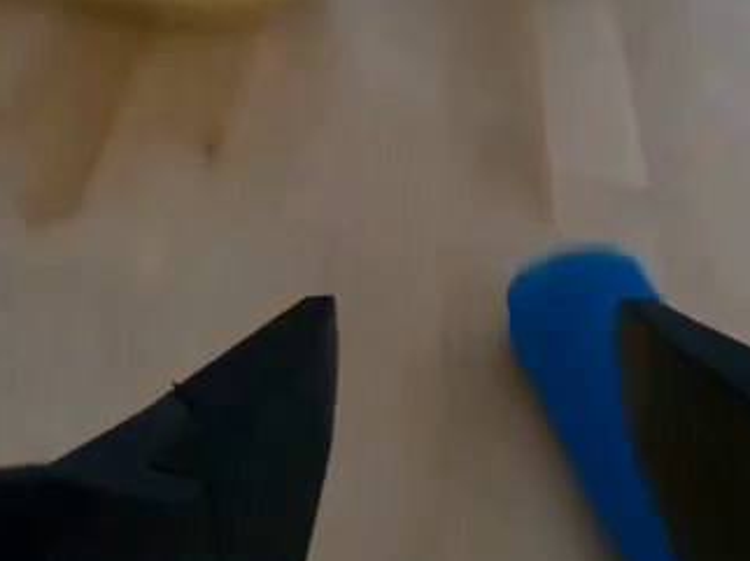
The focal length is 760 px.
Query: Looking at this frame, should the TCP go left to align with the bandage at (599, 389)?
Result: no
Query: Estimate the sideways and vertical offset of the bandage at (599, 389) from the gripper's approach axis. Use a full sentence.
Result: The alignment correction needed for the bandage at (599, 389) in the gripper's own frame is 0.048 m right and 0.080 m down.
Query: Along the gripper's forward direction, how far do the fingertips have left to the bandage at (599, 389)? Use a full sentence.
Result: Projected onto the approach axis, the distance from the fingertips to the bandage at (599, 389) comes to 0.098 m.
